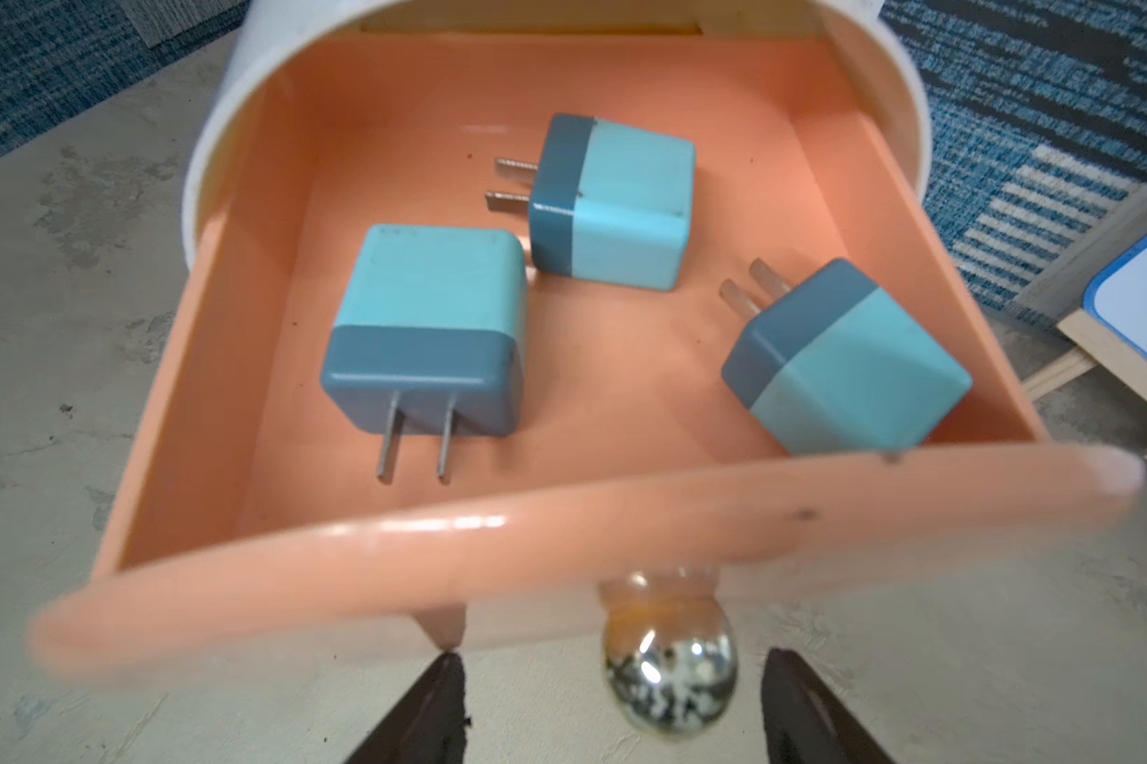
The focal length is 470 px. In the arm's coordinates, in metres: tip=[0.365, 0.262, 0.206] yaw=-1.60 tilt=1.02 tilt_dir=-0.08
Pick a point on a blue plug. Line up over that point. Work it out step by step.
Blue plug: at (605, 207)
Where the gripper would land: (588, 708)
Error right in the picture ≈ -0.008 m (as if seen from straight overhead; perspective puts the point's pixel right of the landing spot)
Error up in the picture ≈ 0.098 m
Picture right, in the arm's axes = (cos(yaw), sin(yaw)) = (cos(-1.60), sin(-1.60)) = (-0.029, -1.000)
Picture up, in the arm's axes = (-sin(yaw), cos(yaw)) = (1.000, -0.029)
Move = error right × picture right + error up × picture up = -0.008 × (-0.029, -1.000) + 0.098 × (1.000, -0.029) = (0.098, 0.005) m
Goal = tip + move = (0.365, 0.262) + (0.098, 0.005) = (0.463, 0.267) m
Distance to move = √(0.098² + 0.005²) = 0.098 m
Lined up before moving (within 0.02 m)? 0.098 ≥ 0.02, so no
